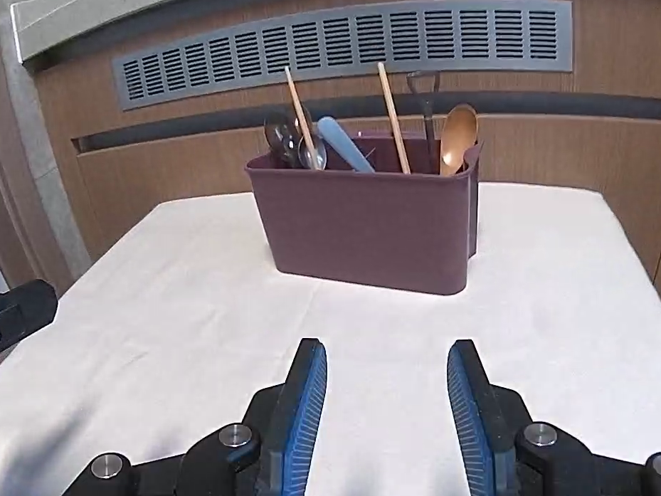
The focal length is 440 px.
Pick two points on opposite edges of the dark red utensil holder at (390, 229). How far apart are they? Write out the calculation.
True span ≈ 13.1 cm
Edge pixels: (354, 282), (367, 134)
Span in pixels = √((367 - 354)² + (282 - 134)²) = 149 px
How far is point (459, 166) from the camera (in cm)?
34.3
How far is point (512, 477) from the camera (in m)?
0.068
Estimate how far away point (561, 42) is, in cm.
41.7
